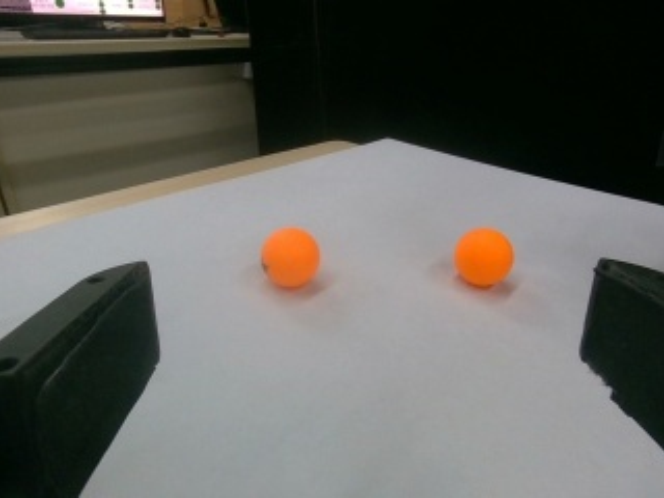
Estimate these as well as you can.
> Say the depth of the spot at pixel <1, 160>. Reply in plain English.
Looking through the camera, the spot at pixel <1, 160> is about 4.1 feet away.
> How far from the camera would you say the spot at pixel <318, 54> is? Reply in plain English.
The spot at pixel <318, 54> appears at a camera distance of 4.5 feet.
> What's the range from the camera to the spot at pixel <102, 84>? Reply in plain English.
The distance between the lens and the spot at pixel <102, 84> is 4.5 feet.
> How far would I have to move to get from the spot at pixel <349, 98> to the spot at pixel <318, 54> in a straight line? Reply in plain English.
The vector from the spot at pixel <349, 98> to the spot at pixel <318, 54> has a length of 0.6 feet.
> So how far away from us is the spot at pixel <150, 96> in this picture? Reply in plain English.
In camera coordinates, the spot at pixel <150, 96> has a depth of 4.9 feet.
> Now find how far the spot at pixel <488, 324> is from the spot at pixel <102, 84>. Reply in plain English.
The actual distance between the spot at pixel <102, 84> and the spot at pixel <488, 324> is close to 4.8 feet.
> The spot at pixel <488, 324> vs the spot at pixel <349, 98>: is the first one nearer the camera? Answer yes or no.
yes
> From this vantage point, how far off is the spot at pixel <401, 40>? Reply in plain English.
The camera is separated from the spot at pixel <401, 40> by 3.6 feet.
